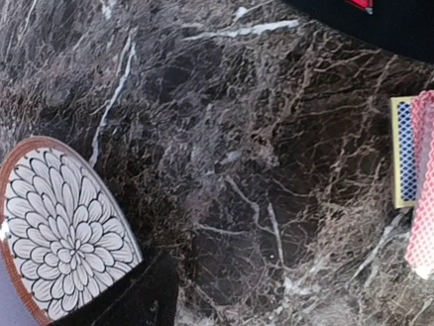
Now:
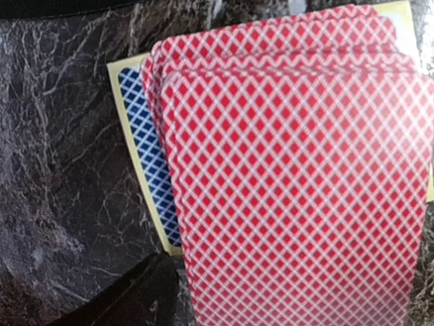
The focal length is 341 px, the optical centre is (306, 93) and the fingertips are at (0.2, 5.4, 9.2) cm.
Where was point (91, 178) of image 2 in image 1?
[316, 128]
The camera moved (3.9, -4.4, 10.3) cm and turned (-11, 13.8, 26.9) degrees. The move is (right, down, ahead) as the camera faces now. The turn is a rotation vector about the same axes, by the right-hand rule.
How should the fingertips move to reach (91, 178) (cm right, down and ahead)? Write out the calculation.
Match in image 1: (316, 128)
Lens distortion: too large to triangulate
Estimated depth ≈ 11.0 cm
Right of the camera ≈ -8.2 cm
Down from the camera ≈ 3.3 cm
Offset = (right, down, depth) - fingertips = (-8.2, 3.3, 11.0) - (0.2, 5.4, 9.2) = (-8.4, -2.1, 1.8) cm
Between the fingers? no
